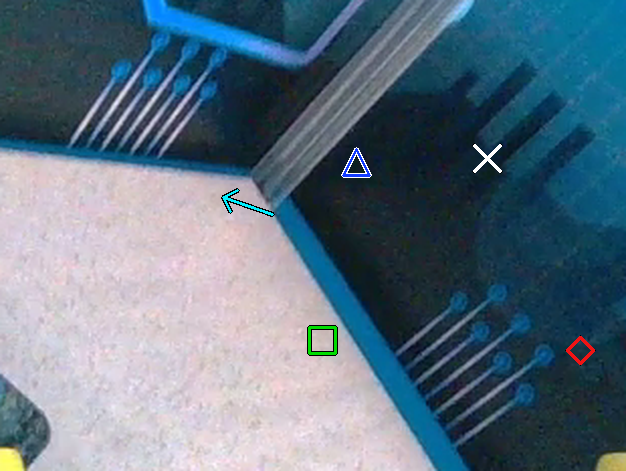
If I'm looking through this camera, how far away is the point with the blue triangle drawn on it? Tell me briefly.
Somewhere near 890 millimeters.
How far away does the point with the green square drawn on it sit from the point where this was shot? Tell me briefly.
771 millimeters from the camera.
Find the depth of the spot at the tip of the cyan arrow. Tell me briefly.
About 829 millimeters from the camera.
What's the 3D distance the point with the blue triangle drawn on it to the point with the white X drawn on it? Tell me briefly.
157 millimeters or so.
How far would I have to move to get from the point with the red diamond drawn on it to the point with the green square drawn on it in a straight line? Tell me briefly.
About 242 millimeters, straight-line.
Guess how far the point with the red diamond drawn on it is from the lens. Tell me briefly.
Somewhere near 741 millimeters.
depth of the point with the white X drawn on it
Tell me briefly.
Estimated at 798 millimeters.
